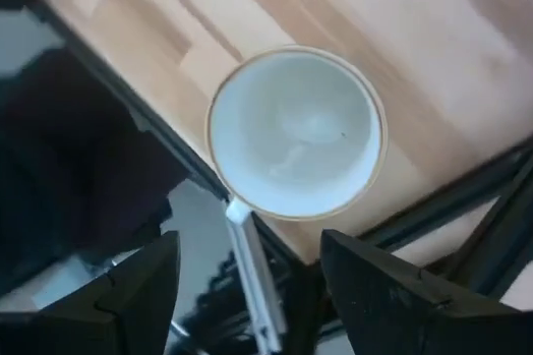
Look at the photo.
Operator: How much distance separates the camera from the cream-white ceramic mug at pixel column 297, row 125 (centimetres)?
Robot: 28.2
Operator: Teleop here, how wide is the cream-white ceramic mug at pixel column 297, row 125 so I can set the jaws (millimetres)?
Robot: 93
